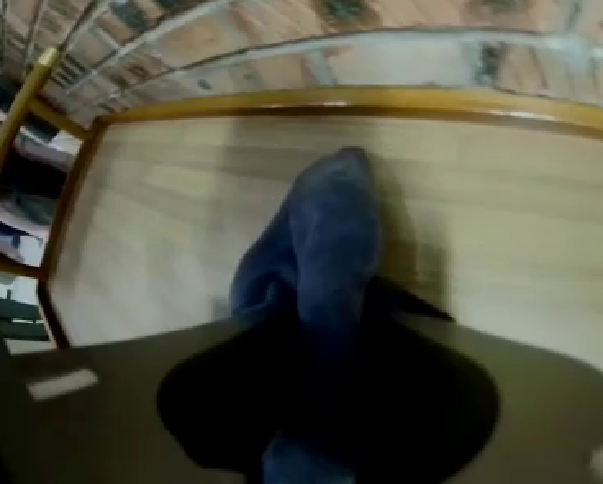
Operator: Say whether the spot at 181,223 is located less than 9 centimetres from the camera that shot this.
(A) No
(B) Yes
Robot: A
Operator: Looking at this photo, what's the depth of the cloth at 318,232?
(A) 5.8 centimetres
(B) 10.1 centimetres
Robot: B
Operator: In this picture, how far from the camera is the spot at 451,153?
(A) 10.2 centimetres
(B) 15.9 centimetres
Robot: A
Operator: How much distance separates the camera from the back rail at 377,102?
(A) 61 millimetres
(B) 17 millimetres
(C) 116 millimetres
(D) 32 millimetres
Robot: C
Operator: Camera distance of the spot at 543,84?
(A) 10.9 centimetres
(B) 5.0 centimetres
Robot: A
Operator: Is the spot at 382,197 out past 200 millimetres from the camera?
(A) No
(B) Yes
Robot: A
